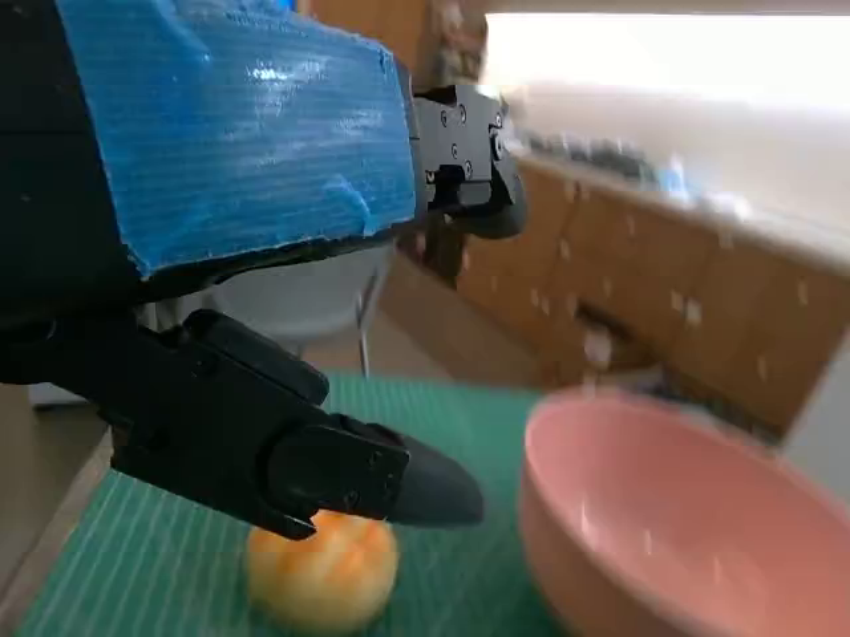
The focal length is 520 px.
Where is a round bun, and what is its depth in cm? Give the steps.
Pixel: (322, 575)
Opposite edges: (247, 573), (396, 573)
Apparent size = 396 - 247 = 149 px
True size ≈ 7.3 cm
Depth = focal length * true size / apparent size = 520 * 7.3 / 149 = 25.5 cm
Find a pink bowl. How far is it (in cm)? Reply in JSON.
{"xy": [678, 510], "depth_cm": 36.1}
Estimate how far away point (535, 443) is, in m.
0.317
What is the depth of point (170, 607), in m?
0.245
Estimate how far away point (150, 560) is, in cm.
26.4
